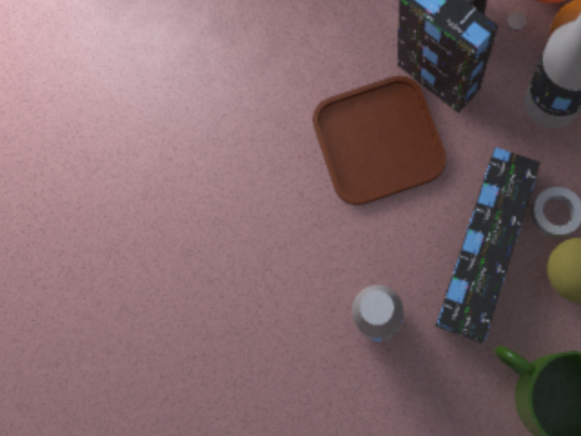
[request] Distance from the surface at 360,111 to the bottle @ 574,62? Measure in centimeters. Format: JSON
[reply] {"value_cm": 25.3}
[request] Estimate the real-world distance between the surface at 502,340 and the surface at 394,162. Measure in centimeters. Format: JSON
[reply] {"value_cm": 21.4}
[request] How far are the surface at 552,86 and the surface at 505,211 from each other? Measure in centimeters. Format: JSON
[reply] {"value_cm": 13.4}
[request] Compute the norm of the vector from the surface at 420,0 to the surface at 445,75. Measure in centimeters. Format: JSON
[reply] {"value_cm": 10.1}
[request] The surface at 394,162 and the bottle @ 574,62: which is further from the camera? Format: JSON
[reply] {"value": "surface at 394,162"}
[request] Which one is less deep in the scene, the surface at 420,0 or the surface at 360,111? Format: JSON
[reply] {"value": "surface at 420,0"}
[request] Let me know the depth of the surface at 505,211. Measure in centimeters. Format: JSON
[reply] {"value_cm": 78.9}
